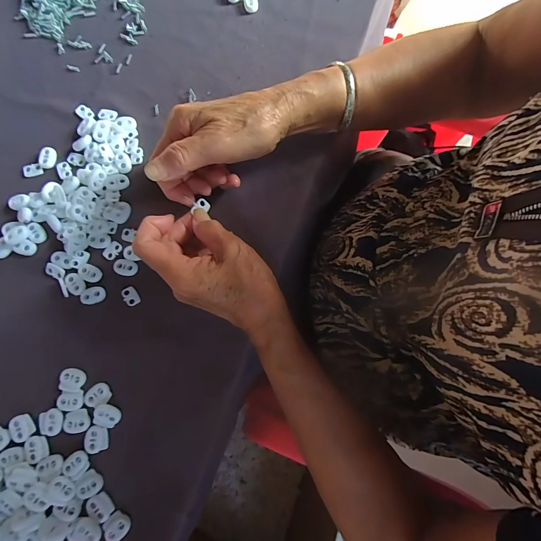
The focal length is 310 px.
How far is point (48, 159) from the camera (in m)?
0.316
